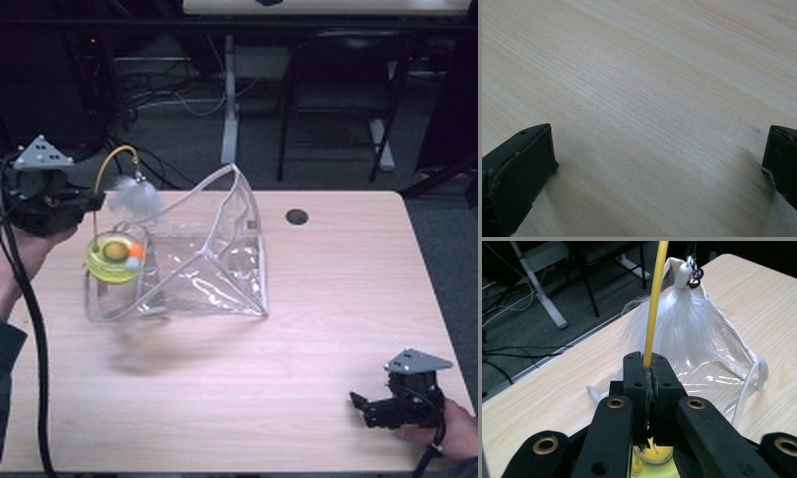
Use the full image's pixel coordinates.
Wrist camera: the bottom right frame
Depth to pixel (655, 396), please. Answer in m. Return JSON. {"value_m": 0.09}
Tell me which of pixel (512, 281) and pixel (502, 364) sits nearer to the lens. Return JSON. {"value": "pixel (502, 364)"}
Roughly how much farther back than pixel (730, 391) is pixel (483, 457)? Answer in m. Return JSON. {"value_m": 0.62}
